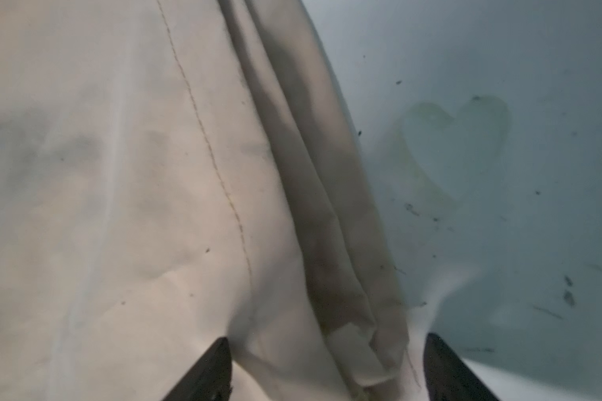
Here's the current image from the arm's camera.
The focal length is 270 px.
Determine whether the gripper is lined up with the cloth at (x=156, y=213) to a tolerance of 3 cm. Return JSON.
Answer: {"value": false}
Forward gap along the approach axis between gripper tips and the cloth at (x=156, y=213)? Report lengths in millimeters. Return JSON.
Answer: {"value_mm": 29}
